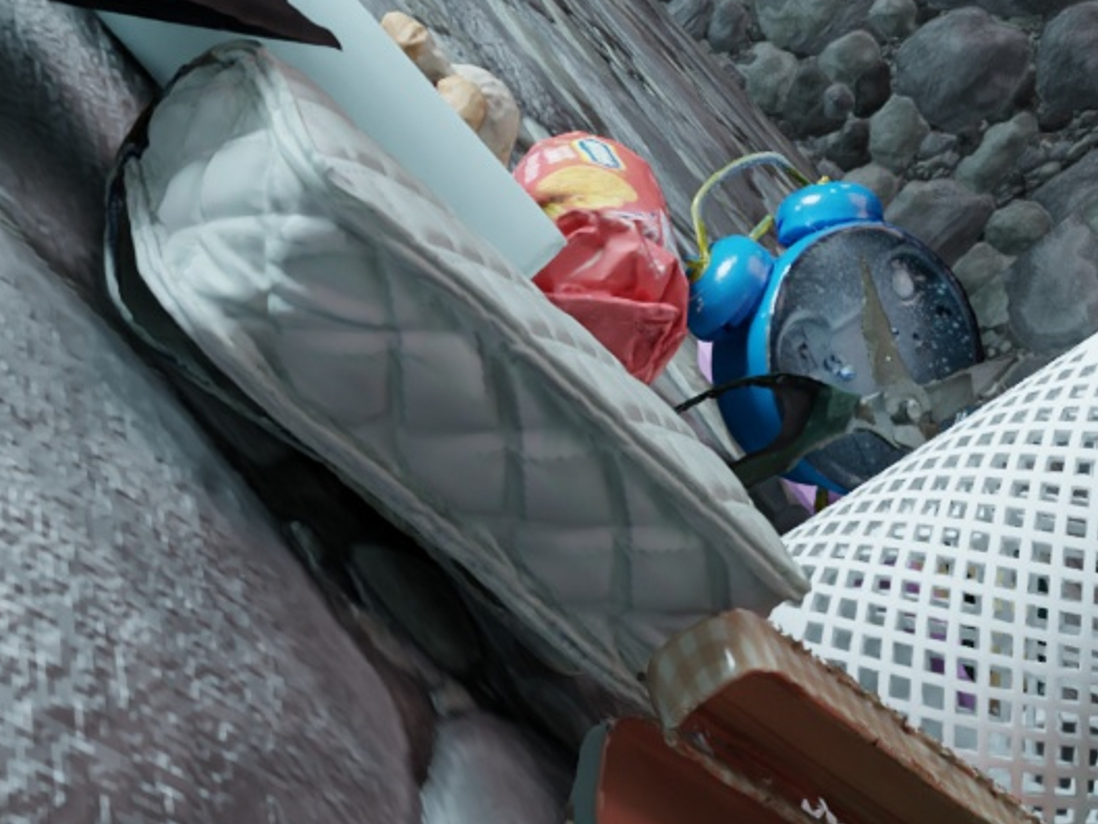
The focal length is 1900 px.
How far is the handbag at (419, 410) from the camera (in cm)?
49.8
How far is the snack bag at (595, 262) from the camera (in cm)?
77.2
